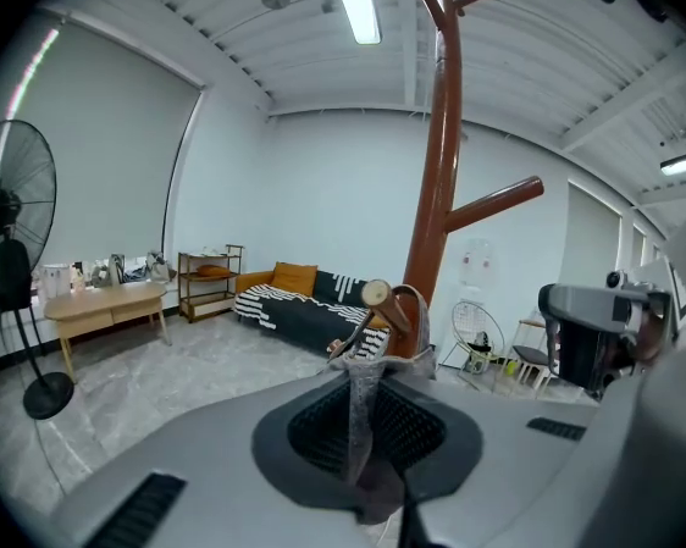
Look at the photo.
> How far away does the spot at pixel (441, 277) sit from the point where this was shot?
[1] 2.7ft [2] 5.7ft [3] 3.9ft
2
> Q: distance between the spot at pixel (341, 277) and the spot at pixel (385, 184)?
[1] 3.7ft [2] 5.6ft [3] 13.3ft [4] 8.7ft
1
> Work out which of the spot at pixel (422, 250) and the spot at pixel (348, 128) is closer to the camera.
[1] the spot at pixel (348, 128) [2] the spot at pixel (422, 250)
2
> How far does the camera sit from the spot at pixel (191, 275)?
[1] 5.3ft [2] 2.7ft
1
> Given 4ft, is the spot at pixel (361, 305) nearer the camera than that?
[1] No [2] Yes
1
